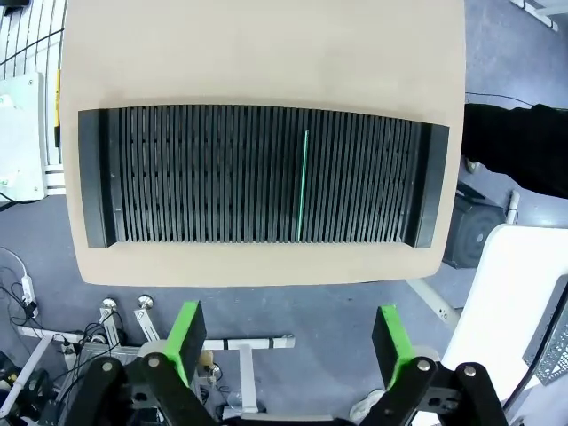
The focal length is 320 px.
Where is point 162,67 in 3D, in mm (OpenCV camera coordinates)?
(-157, -198, 357)

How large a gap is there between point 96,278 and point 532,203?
2.293 meters

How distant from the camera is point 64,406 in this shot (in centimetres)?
95.9

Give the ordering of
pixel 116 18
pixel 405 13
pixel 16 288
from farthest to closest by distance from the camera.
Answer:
pixel 16 288
pixel 405 13
pixel 116 18

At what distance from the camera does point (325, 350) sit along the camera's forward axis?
1.689 meters

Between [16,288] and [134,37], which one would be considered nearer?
[134,37]

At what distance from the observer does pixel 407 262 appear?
499 millimetres

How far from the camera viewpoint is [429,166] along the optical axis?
403 mm

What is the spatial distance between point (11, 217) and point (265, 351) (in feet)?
5.112

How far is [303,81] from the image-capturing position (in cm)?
39.0

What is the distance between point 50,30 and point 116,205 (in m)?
0.411

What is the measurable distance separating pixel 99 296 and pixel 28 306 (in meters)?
0.514

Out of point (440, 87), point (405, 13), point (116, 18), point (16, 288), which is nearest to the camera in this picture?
point (116, 18)

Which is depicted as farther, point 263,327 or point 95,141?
point 263,327

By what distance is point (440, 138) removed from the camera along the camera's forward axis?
1.285 ft

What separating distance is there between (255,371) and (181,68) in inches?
66.20

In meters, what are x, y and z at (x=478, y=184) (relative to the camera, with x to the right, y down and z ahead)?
(1.079, -0.204, 1.521)

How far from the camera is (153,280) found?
1.464 ft

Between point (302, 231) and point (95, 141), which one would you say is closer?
point (95, 141)

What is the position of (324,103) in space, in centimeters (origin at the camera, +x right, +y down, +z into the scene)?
(5.4, -15.8, 40.4)

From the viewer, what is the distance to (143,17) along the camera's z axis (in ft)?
1.075

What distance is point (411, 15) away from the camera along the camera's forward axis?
14.64 inches

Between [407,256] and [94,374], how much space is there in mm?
493
